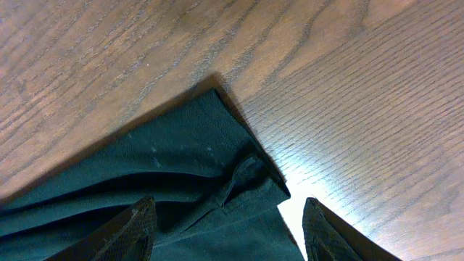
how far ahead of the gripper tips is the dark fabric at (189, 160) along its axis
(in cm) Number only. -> 9.7
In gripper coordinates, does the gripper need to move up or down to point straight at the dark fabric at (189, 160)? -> down
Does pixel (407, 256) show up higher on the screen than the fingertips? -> no
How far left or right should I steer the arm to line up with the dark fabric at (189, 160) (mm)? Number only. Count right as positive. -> -34
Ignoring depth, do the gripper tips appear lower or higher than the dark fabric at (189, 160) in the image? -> lower
